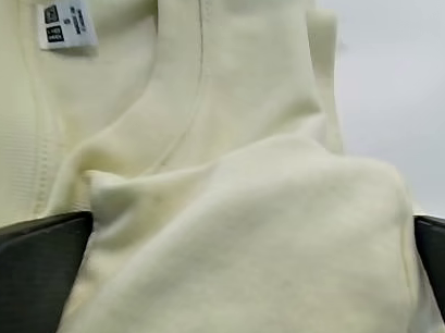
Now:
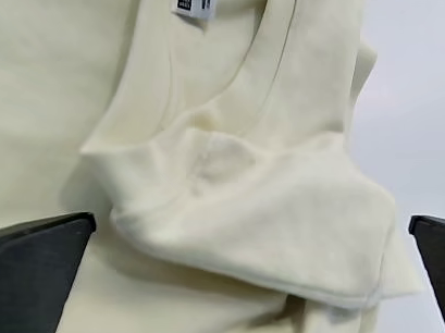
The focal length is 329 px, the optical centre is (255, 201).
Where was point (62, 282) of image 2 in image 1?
on the gripper
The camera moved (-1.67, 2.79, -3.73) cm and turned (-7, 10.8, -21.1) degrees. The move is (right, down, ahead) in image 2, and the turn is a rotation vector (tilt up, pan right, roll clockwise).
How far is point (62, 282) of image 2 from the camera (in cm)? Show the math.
In image 1: it moves with the camera, so can't triangulate
Depth ≈ 8.1 cm
